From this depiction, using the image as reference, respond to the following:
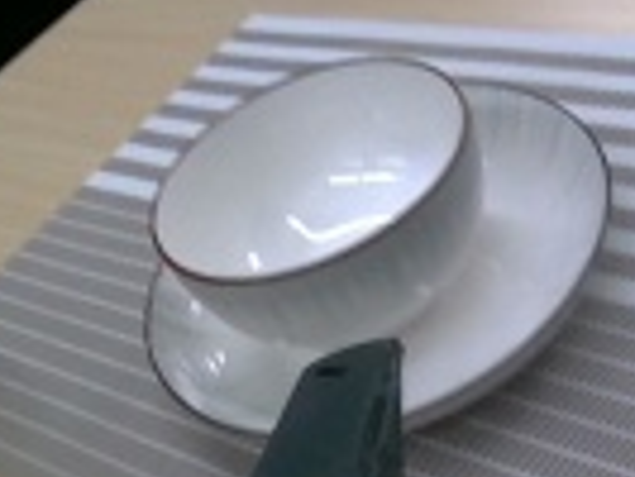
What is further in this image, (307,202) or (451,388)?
(307,202)

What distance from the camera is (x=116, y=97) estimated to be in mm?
622

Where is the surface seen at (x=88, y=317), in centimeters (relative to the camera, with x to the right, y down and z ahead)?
(-9.9, 3.6, 47.8)

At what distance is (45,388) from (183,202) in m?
0.122

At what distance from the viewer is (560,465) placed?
0.314 m

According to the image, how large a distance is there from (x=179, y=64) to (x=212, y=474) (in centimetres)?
31.1

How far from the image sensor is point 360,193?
395mm

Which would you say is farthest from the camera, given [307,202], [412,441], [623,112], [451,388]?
[623,112]

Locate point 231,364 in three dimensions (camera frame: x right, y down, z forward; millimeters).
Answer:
(-31, 48, 397)

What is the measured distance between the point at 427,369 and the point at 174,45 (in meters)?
0.348

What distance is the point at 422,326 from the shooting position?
37.7 cm

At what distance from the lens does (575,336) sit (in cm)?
35.1

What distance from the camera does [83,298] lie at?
49.0 centimetres

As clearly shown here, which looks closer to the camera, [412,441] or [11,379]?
[412,441]

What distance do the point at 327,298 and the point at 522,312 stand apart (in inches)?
3.04

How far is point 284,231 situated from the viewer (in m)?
0.389

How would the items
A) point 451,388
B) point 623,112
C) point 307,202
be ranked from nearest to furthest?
1. point 451,388
2. point 307,202
3. point 623,112

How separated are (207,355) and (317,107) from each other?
0.337 ft

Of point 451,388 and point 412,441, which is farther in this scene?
point 412,441

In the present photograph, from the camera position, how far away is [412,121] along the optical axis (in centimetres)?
38.6

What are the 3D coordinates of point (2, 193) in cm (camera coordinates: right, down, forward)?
(-16.6, -2.2, 59.3)

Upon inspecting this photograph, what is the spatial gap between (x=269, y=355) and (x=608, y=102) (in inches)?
7.14

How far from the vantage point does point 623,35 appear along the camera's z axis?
47.3 centimetres
